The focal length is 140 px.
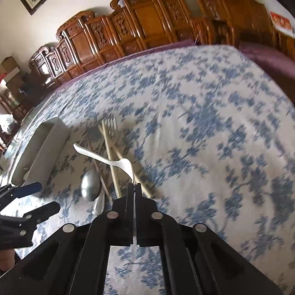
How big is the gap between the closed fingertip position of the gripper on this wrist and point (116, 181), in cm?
7.2

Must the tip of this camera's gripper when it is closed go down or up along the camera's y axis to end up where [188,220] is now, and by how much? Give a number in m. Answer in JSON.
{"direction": "down", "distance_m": 0.040}

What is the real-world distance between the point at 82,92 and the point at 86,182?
444 millimetres

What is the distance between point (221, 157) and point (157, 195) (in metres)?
0.099

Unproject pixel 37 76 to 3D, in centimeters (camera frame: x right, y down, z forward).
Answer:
(-149.1, -103.3, 130.4)

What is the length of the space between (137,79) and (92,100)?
0.156m

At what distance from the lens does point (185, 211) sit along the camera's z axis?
0.480 ft

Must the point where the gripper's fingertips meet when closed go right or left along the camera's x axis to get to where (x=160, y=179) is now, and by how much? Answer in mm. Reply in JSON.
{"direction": "right", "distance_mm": 29}

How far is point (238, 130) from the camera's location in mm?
184

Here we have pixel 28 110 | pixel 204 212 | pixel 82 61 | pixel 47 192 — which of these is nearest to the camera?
pixel 204 212

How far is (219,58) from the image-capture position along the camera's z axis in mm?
342

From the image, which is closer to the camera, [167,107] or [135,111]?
[167,107]

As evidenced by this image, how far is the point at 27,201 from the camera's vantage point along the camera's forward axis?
0.236 m

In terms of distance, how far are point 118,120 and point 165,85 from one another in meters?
0.145

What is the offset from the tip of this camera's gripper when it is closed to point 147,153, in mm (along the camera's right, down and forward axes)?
(12, -33, 86)

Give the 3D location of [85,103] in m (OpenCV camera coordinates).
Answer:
(-0.202, -0.148, 0.411)

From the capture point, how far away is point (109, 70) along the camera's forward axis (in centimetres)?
54.5

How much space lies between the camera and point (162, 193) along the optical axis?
16.9 cm

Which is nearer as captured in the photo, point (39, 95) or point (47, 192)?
point (47, 192)

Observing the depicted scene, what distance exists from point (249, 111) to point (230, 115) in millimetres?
44

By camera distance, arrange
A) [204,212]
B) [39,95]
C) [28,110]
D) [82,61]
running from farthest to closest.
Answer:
[39,95] > [28,110] > [82,61] > [204,212]

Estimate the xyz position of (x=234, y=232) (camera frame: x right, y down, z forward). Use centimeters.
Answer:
(10.0, 9.1, 11.2)

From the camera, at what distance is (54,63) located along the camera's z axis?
1.175 m

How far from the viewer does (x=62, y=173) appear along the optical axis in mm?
249

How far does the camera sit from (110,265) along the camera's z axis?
0.125m

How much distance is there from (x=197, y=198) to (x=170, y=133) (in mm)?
111
